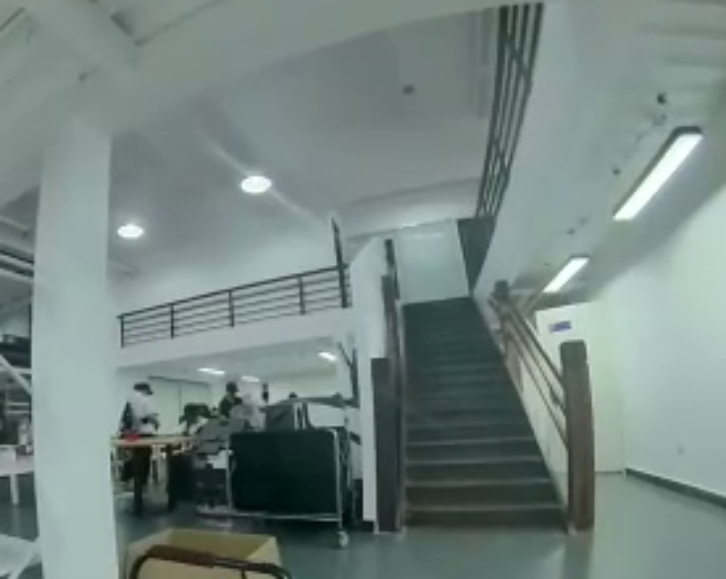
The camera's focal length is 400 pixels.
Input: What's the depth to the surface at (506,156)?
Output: 432cm
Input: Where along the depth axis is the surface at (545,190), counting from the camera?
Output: 330cm
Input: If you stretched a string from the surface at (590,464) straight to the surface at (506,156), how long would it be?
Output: 302cm
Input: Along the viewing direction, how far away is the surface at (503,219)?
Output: 446cm
